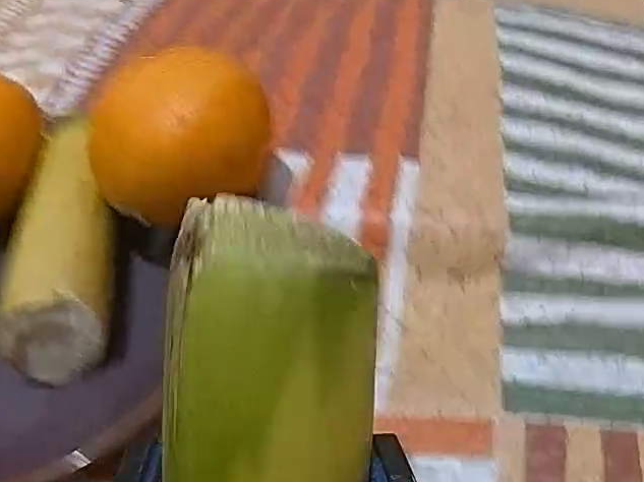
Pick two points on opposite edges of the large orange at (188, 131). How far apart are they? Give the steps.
True size ≈ 6.1 cm
Endpoints: (89, 160), (268, 108)
Size in the image = √((268 − 89)² + (160 − 108)²) = 186 px
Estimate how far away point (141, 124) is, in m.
0.19
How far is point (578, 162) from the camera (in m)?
0.23
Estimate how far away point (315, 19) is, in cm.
31.4
